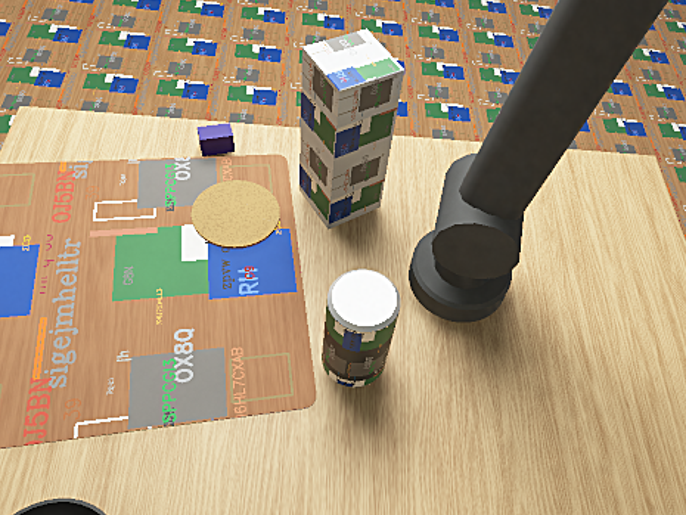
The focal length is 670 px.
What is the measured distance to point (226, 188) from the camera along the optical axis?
816 millimetres

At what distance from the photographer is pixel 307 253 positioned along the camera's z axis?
0.78 m

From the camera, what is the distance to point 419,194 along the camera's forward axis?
84.0 centimetres

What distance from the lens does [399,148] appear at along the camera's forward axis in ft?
2.90

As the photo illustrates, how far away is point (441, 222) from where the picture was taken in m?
0.64

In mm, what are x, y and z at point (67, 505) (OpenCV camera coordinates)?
(-222, 202, 585)

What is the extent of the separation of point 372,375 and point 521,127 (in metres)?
0.29

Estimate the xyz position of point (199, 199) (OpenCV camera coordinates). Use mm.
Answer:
(-163, -67, 803)

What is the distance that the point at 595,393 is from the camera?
2.280ft

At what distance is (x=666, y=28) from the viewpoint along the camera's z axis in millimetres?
2193

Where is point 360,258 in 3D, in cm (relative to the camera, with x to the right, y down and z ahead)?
(2.2, 0.1, 77.7)

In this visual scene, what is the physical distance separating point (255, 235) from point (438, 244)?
0.764 ft

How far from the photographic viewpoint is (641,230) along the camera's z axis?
0.83 meters

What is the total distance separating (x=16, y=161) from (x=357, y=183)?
0.40 m

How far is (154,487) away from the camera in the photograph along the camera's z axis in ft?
2.04

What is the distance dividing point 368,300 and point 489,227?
0.426ft

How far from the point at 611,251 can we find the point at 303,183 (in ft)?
1.28
